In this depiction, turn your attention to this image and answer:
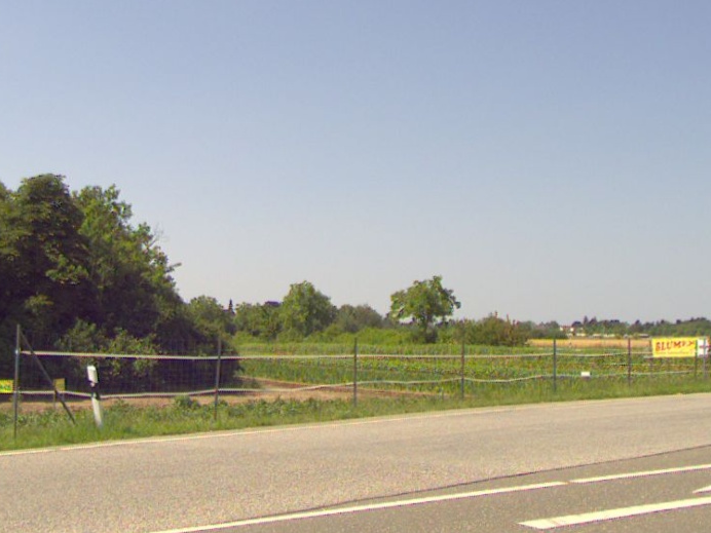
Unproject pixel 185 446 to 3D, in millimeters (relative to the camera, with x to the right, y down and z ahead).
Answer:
(-2029, 2051, 11755)

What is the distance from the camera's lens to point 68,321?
4633cm

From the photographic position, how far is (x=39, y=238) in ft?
158

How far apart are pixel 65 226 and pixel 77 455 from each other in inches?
1583

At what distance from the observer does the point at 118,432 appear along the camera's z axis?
44.3ft

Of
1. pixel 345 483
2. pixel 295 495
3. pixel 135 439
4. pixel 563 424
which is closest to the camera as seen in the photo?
pixel 295 495

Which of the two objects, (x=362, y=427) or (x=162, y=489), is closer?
(x=162, y=489)

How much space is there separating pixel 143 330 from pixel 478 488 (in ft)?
134

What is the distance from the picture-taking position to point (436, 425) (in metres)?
15.1

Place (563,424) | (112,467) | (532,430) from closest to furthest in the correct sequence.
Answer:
(112,467), (532,430), (563,424)

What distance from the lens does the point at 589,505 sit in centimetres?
821

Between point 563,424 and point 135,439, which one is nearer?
point 135,439

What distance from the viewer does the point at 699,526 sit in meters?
7.62

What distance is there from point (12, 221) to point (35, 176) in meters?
2.64

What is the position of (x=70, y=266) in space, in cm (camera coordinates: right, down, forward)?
(-1404, -4, 4822)

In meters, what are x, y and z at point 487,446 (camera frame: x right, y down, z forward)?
(1.48, 2.01, 12.02)

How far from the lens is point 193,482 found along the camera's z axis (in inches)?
349

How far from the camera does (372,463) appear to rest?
404 inches

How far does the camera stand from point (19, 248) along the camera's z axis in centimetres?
4760

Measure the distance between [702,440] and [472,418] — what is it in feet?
13.4

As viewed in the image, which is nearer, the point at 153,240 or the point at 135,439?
the point at 135,439

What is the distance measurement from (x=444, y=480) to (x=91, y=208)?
40816mm

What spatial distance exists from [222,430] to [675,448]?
5836 mm
